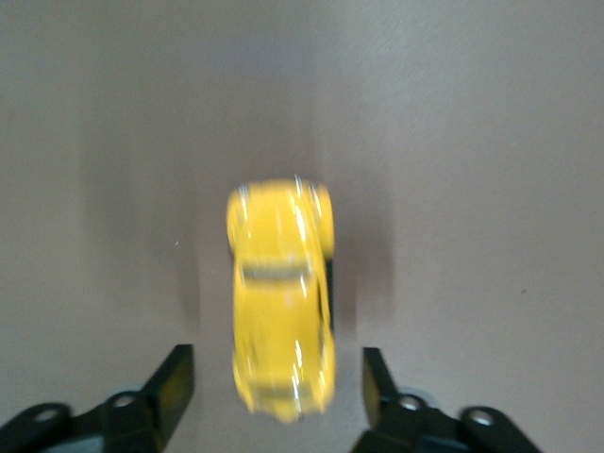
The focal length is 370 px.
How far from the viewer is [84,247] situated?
0.181 m

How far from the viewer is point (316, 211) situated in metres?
0.134

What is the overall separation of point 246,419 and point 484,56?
0.207m

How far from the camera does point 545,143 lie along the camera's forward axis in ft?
0.547

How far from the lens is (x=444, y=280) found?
0.563 feet

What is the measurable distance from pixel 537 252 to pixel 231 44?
0.570 feet

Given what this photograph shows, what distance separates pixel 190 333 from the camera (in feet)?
0.588

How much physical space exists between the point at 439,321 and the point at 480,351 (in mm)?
24

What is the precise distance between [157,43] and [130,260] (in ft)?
0.348

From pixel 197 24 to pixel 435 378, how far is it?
0.204 m

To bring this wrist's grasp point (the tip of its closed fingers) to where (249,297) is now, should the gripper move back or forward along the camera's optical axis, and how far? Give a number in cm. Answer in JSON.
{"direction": "back", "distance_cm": 3.4}

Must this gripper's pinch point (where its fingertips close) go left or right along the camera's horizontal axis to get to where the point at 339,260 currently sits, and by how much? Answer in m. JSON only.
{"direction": "right", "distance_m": 0.027}

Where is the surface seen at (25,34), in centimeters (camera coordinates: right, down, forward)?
(-13.8, -9.5, 17.9)

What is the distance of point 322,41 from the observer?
6.69 inches

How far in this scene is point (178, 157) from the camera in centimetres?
17.6

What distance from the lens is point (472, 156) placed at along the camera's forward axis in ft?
0.553

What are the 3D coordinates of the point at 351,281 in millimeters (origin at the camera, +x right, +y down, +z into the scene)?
(22, 26, 174)

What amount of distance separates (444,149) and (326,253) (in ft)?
0.262

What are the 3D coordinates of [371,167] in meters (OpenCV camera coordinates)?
(0.031, -0.028, 0.171)

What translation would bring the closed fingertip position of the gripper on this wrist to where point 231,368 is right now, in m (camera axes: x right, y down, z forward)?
(-0.025, 0.009, 0.015)

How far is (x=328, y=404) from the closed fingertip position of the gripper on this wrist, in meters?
0.037

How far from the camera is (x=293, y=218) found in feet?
0.426
